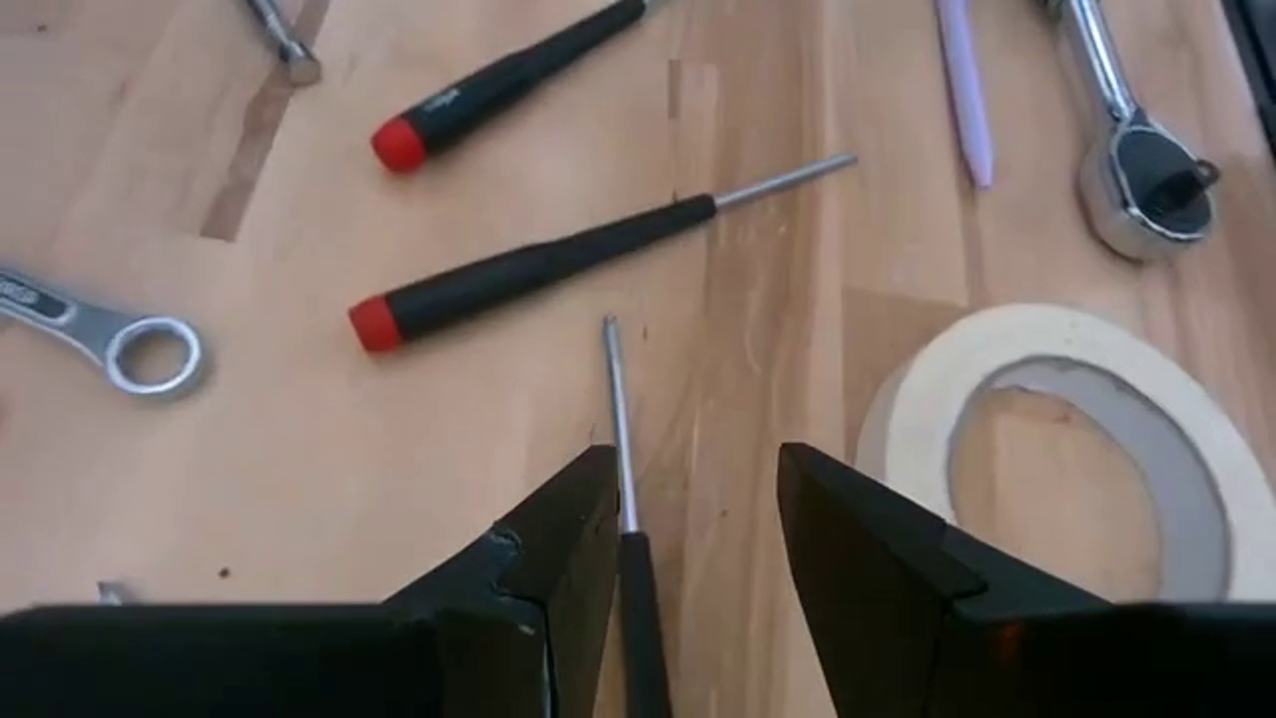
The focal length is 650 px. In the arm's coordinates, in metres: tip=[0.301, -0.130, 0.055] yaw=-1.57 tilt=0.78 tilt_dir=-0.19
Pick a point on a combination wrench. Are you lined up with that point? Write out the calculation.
Combination wrench: pixel (110, 342)
Where the gripper would land, going straight down: (643, 534)
Gap right in the picture: about -0.133 m
Gap up in the picture: about 0.043 m
Picture right, in the arm's axes = (cos(yaw), sin(yaw)) = (cos(-1.57), sin(-1.57)) = (0.001, -1.000)
Picture up, in the arm's axes = (-sin(yaw), cos(yaw)) = (1.000, 0.001)
Move = gap right * picture right + gap up * picture up = -0.133 * (0.001, -1.000) + 0.043 * (1.000, 0.001) = (0.043, 0.133) m
Goal = tip + move = (0.301, -0.130) + (0.043, 0.133) = (0.344, 0.003) m
Distance to move = sqrt(0.043^2 + 0.133^2) = 0.140 m
Lined up (within 0.02 m)? 0.140 >= 0.02, so no
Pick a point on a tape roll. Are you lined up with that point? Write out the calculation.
Tape roll: pixel (1055, 431)
Where the gripper would land, going straight down: (643, 534)
Gap right in the picture: about 0.126 m
Gap up in the picture: about 0.033 m
Picture right, in the arm's axes = (cos(yaw), sin(yaw)) = (cos(-1.57), sin(-1.57)) = (0.001, -1.000)
Picture up, in the arm's axes = (-sin(yaw), cos(yaw)) = (1.000, 0.001)
Move = gap right * picture right + gap up * picture up = 0.126 * (0.001, -1.000) + 0.033 * (1.000, 0.001) = (0.033, -0.126) m
Goal = tip + move = (0.301, -0.130) + (0.033, -0.126) = (0.334, -0.256) m
Distance to move = sqrt(0.033^2 + (-0.126)^2) = 0.130 m
Lined up (within 0.02 m)? 0.130 >= 0.02, so no
